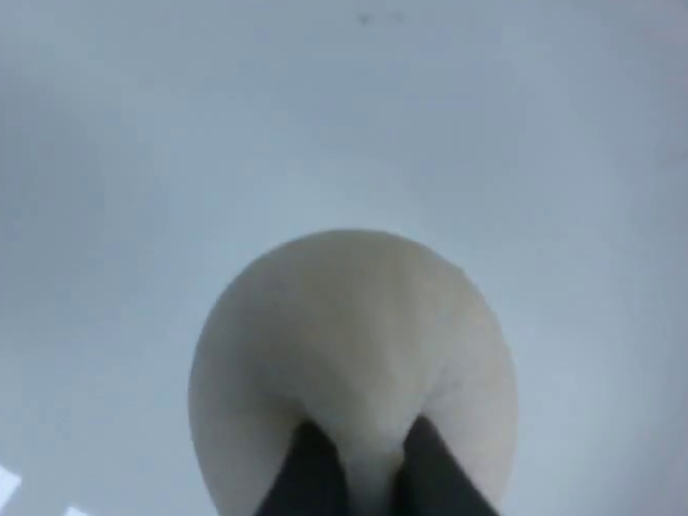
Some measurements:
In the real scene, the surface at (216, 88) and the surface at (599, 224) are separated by 0.091 metres, point to point.
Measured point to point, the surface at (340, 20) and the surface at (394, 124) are 0.026 metres apart.
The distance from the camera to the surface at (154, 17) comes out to 0.206 metres.
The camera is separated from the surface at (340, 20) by 0.206 metres.
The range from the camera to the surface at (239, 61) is 0.206 metres.
